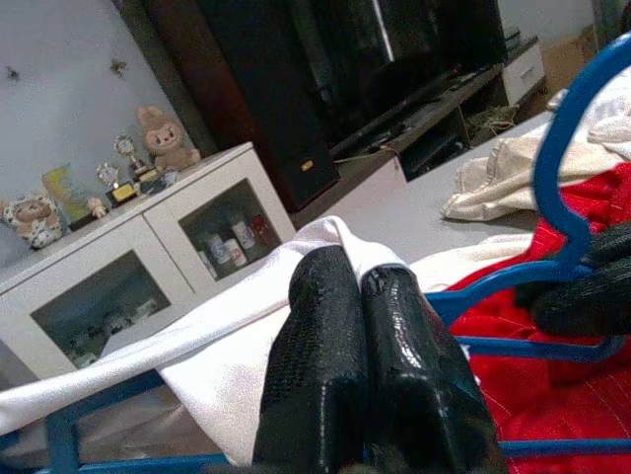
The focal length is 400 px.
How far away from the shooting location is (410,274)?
0.266 ft

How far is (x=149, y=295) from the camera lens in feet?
3.354

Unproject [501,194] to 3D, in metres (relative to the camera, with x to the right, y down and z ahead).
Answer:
(0.252, -0.059, 0.548)

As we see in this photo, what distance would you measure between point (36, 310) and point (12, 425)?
923mm

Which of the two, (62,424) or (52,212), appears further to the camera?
(52,212)

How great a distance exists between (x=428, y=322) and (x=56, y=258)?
1014 mm

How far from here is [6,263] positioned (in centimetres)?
113.5

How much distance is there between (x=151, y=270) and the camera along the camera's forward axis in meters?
1.007

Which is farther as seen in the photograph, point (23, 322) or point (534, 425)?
point (23, 322)

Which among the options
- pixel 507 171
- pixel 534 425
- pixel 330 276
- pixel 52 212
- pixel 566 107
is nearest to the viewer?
pixel 330 276

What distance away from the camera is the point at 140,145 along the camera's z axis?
53.06 inches

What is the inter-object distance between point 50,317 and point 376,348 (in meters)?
1.045

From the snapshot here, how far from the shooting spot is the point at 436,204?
69.1cm

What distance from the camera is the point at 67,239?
3.375 feet

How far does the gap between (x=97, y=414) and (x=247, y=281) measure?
6.1cm

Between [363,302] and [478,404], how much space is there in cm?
2.5

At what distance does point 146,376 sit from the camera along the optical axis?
0.381 ft

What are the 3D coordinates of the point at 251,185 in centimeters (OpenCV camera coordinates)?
(-20.0, -15.5, 119.0)

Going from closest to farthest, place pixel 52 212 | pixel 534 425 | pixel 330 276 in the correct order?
pixel 330 276 → pixel 534 425 → pixel 52 212

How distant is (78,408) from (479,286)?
133 mm

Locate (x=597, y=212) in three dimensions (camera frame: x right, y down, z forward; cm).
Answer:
(22.1, -1.9, 31.3)

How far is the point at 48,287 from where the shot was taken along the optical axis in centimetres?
87.3

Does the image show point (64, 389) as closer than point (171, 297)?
Yes
